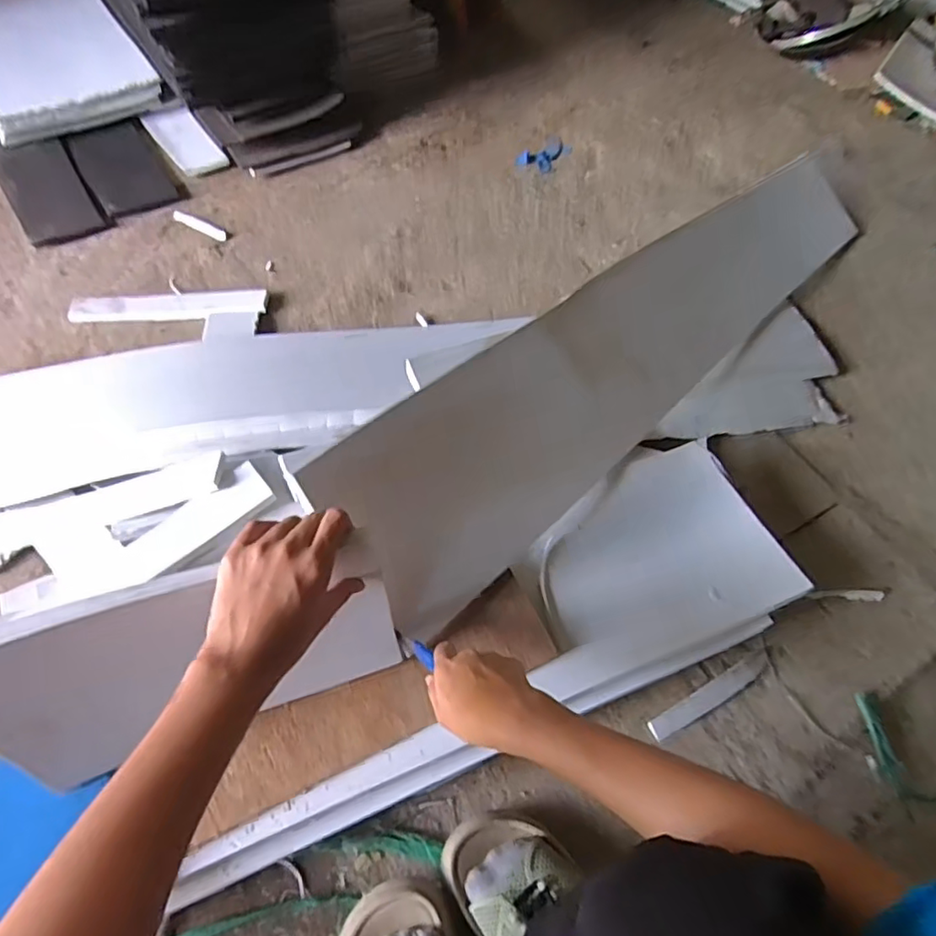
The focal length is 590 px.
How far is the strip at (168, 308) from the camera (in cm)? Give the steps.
Opposite edges: (67, 311), (267, 302)
Actual span ~ 30.7 cm
Span in the image = sqrt((267 - 67)**2 + (311 - 302)**2) = 200 px
Distance from the camera = focal length * actual span / span in the image = 590 * 30.7 / 200 = 90.6 cm
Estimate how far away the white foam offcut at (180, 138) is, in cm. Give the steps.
Opposite edges: (159, 111), (212, 173)
Actual span ~ 15.3 cm
Span in the image = sqrt((212 - 159)**2 + (173 - 111)**2) = 82 px
Distance from the camera = focal length * actual span / span in the image = 590 * 15.3 / 82 = 110.1 cm
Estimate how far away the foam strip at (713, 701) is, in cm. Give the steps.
Opposite edges: (651, 736), (768, 659)
Actual span ~ 15.3 cm
Span in the image = sqrt((768 - 651)**2 + (736 - 659)**2) = 140 px
Distance from the camera = focal length * actual span / span in the image = 590 * 15.3 / 140 = 64.5 cm
